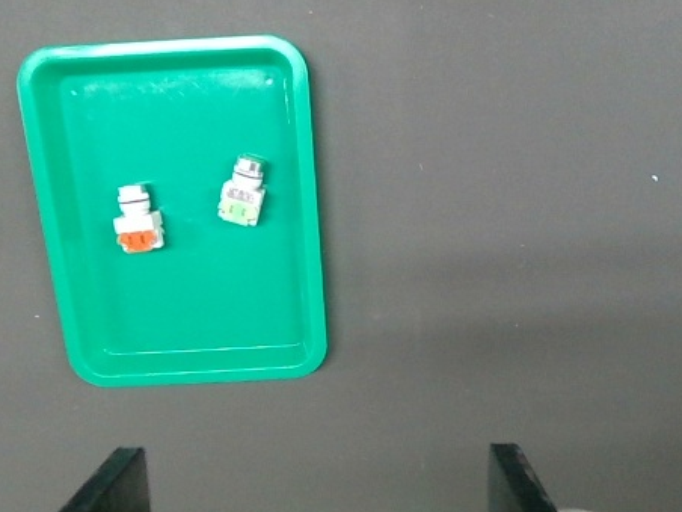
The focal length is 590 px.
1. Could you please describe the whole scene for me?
A green tray with rounded corners rests on a dark grey surface, holding two small, mostly white parts, one with an orange section and one with a pale green section. Two dark gripper fingers are visible along the bottom edge. The right side of the surface is largely empty apart from a few tiny pale specks.
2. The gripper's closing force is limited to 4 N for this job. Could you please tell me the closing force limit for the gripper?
The closing force limit is 4 N.
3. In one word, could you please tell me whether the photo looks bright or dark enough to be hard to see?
Bright
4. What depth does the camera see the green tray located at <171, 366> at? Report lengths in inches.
The green tray located at <171, 366> sits 23.9 in from the camera.
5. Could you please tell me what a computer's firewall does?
Filters network traffic
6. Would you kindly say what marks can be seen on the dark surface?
A few tiny pale specks
